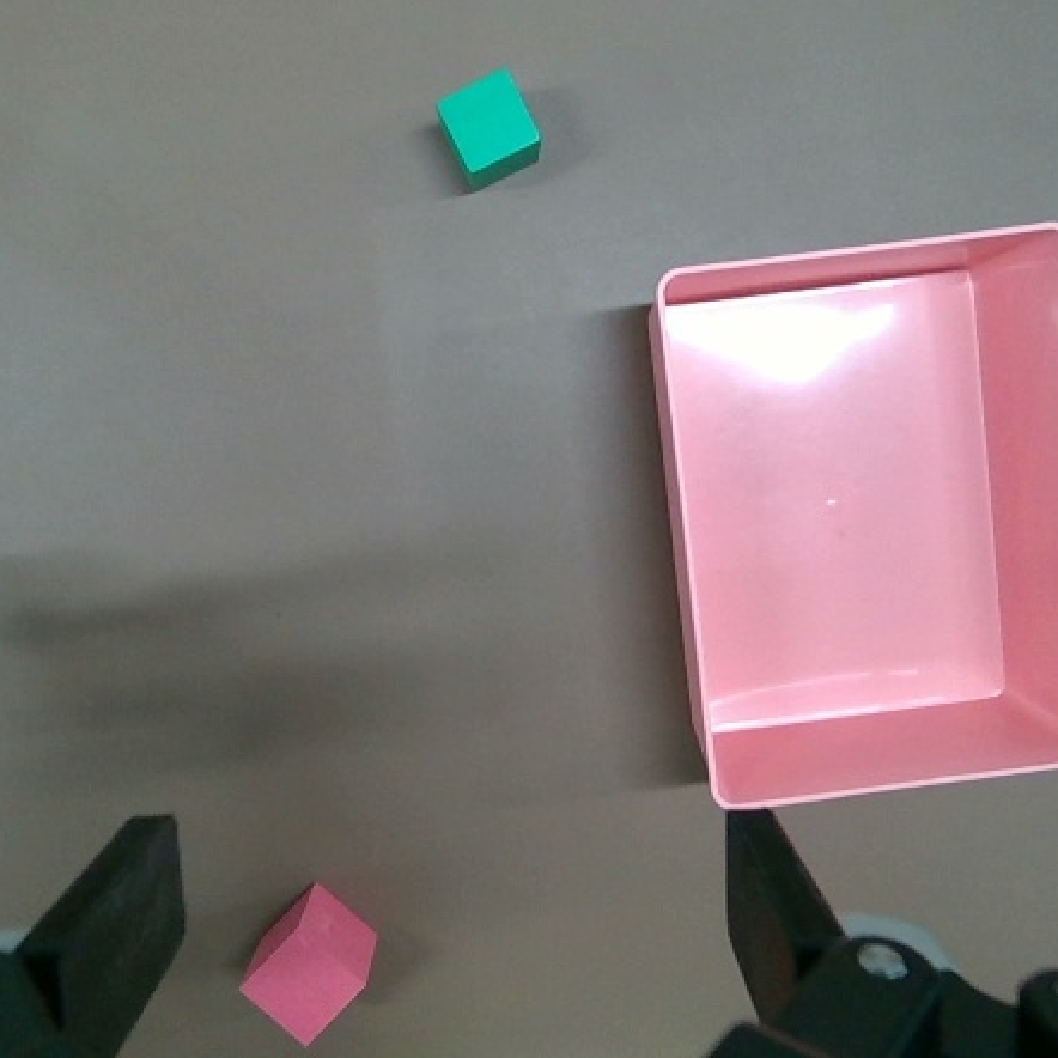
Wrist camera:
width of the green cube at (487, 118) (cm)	5.1
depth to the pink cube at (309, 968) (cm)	59.5
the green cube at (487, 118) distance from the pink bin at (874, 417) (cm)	32.5
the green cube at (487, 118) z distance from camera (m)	0.570
